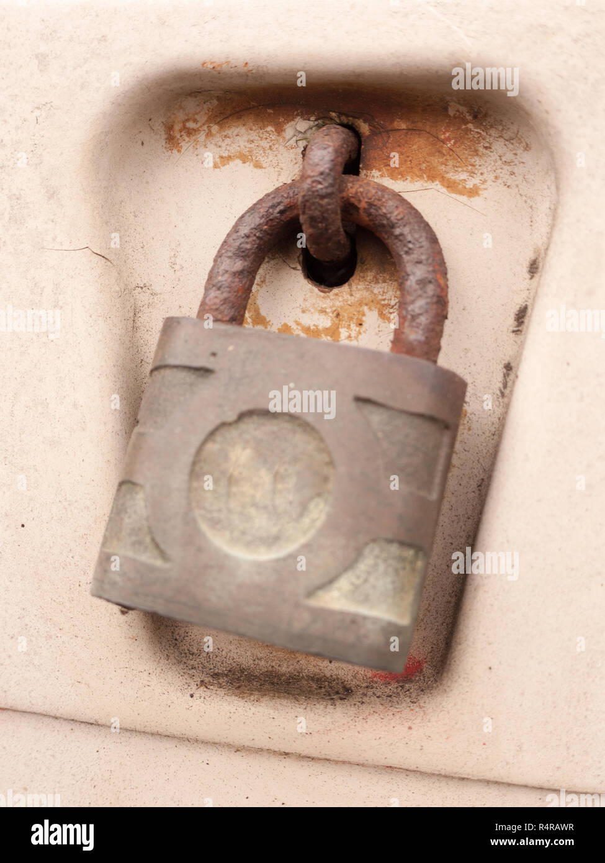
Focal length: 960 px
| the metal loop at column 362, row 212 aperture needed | 3 cm. |
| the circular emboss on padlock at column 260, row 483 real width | 2 cm. |
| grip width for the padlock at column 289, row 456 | 4 cm. |
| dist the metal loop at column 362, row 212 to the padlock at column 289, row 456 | 4 cm. |
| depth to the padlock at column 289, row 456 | 13 cm. |
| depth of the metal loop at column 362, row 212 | 14 cm. |
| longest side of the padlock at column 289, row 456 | 6 cm. |
